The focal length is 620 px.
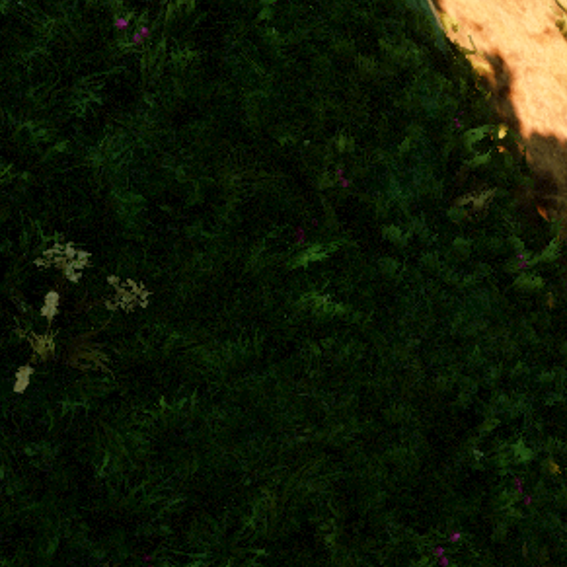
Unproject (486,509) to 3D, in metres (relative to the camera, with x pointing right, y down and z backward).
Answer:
(1.32, 1.48, -3.77)

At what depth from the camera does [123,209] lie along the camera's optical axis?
9.99 feet

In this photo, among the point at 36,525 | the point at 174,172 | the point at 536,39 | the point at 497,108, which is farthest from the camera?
the point at 536,39

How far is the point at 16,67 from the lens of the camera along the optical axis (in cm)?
316

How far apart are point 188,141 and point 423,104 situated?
228 cm

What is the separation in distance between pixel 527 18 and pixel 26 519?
7.62 metres

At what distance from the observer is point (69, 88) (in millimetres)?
3103

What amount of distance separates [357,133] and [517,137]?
309 centimetres

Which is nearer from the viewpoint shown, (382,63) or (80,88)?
(80,88)

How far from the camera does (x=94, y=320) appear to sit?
9.66ft

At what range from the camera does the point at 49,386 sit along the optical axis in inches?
113

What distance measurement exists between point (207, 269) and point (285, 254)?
0.42m

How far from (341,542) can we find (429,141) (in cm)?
296

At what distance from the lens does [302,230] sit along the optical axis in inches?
132

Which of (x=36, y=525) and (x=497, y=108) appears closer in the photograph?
(x=36, y=525)

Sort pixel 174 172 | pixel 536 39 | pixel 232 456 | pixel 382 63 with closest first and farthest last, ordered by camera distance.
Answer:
1. pixel 232 456
2. pixel 174 172
3. pixel 382 63
4. pixel 536 39

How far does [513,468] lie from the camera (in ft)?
13.5

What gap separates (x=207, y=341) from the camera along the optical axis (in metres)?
3.08

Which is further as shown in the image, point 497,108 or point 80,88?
point 497,108

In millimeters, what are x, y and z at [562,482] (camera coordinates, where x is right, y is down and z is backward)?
(2279, 1625, -4634)

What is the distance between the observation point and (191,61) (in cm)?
345

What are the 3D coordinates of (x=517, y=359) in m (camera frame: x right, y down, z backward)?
(1.90, 0.61, -4.78)

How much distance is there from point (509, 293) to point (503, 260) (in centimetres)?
32
